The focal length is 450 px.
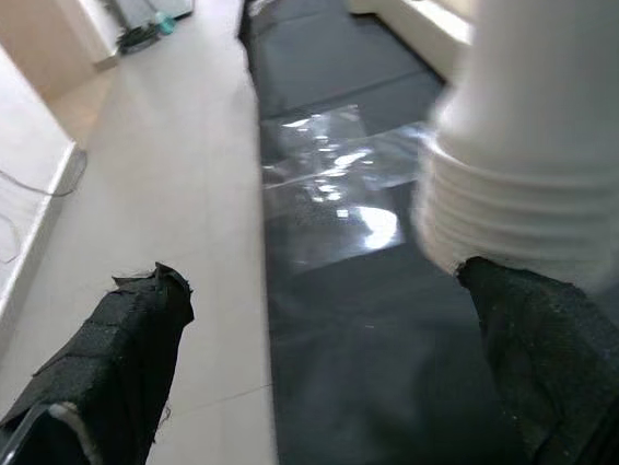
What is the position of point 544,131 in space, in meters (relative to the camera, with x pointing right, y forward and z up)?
(0.045, 0.085, 0.019)

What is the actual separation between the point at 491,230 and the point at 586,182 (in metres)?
0.020

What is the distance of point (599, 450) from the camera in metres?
0.061

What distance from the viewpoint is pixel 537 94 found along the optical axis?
0.273 ft

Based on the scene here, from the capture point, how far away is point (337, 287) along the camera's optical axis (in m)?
0.206

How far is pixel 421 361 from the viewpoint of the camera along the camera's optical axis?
17.4cm

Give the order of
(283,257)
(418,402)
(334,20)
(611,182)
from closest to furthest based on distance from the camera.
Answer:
(611,182)
(418,402)
(283,257)
(334,20)

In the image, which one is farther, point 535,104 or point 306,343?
point 306,343

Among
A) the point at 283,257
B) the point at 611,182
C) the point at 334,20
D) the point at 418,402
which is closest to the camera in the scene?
the point at 611,182

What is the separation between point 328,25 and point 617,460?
1.448ft

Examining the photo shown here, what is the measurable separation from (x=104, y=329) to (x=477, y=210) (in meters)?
0.078

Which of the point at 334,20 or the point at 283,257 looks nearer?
the point at 283,257

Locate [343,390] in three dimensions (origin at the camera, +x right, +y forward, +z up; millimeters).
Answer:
(13, 173, -62)

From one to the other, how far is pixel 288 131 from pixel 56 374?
26.4cm

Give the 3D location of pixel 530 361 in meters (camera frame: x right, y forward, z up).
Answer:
(0.037, 0.075, -0.022)

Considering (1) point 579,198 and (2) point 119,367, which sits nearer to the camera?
(2) point 119,367

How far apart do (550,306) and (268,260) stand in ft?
0.560

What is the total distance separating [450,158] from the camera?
9.7cm

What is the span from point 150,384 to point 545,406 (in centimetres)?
6.6

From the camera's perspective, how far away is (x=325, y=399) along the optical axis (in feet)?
0.562

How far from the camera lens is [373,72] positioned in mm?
336

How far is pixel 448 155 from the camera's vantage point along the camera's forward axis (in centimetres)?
9.8

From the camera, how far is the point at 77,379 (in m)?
0.060
